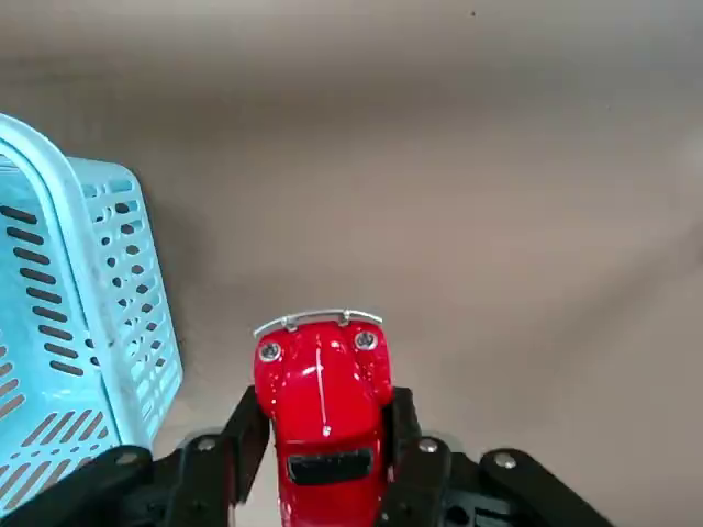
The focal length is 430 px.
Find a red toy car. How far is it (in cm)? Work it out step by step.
Position in the image: (323, 387)
Edges: (269, 418), (381, 418)
Size in pixels = 381 − 269 = 112 px
Real size ≈ 3.4 cm
Depth = focal length × real size / size in pixels = 430 × 3.4 / 112 = 13.1 cm
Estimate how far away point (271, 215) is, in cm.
44.0
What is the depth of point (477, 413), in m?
0.509
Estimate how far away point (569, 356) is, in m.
0.494
